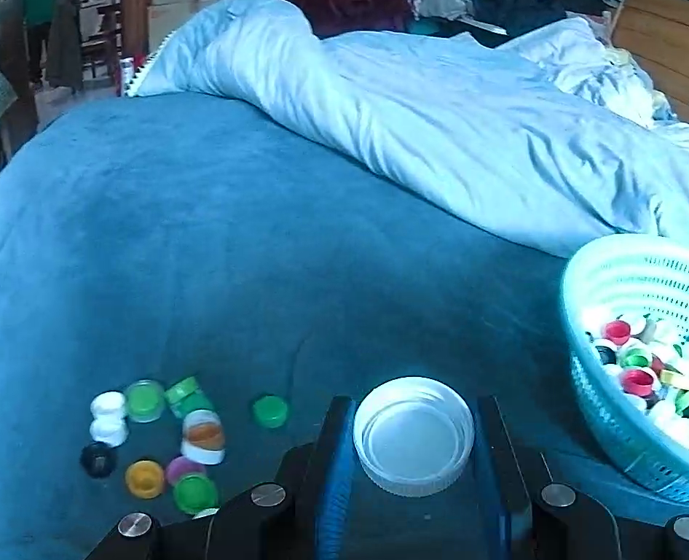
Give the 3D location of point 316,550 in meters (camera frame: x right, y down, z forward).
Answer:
(-0.006, 0.048, 0.069)

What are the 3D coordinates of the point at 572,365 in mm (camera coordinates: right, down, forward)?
(210, 79, 370)

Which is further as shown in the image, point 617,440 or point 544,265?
point 544,265

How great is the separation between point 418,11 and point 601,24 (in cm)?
74.4

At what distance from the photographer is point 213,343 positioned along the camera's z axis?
428 mm

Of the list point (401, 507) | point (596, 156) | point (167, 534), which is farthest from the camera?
point (596, 156)

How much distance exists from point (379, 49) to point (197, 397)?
1076 mm

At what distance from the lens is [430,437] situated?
0.106m

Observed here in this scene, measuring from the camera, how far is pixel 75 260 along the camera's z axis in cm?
51.8

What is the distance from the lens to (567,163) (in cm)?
65.3

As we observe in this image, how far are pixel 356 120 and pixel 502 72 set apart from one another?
2.115 feet

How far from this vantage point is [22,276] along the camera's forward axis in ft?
1.595

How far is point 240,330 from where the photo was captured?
443mm

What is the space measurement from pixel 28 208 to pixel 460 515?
0.773 meters

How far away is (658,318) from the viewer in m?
0.464

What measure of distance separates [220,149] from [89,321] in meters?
0.484

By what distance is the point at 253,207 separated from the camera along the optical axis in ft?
2.107

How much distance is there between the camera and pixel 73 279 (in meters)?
0.489

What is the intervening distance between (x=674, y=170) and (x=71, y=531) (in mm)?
936

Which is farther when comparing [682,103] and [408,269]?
[682,103]

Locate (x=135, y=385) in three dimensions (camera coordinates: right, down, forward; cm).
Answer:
(-19.1, 9.1, 36.5)

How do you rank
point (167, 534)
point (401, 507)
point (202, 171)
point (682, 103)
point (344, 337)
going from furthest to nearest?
point (682, 103), point (202, 171), point (344, 337), point (401, 507), point (167, 534)

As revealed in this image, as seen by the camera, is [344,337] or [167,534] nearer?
[167,534]
